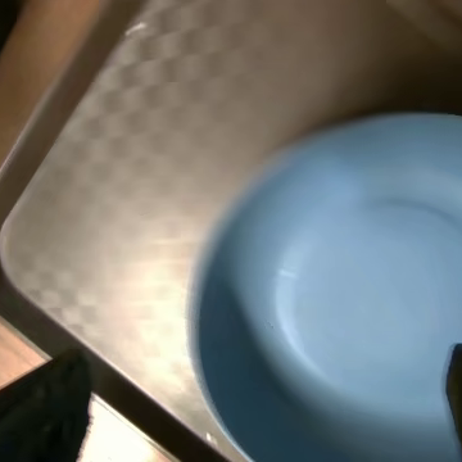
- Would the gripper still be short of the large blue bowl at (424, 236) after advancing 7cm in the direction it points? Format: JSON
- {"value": true}
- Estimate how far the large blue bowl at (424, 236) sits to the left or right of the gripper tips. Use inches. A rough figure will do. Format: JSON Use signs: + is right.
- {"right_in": 3}
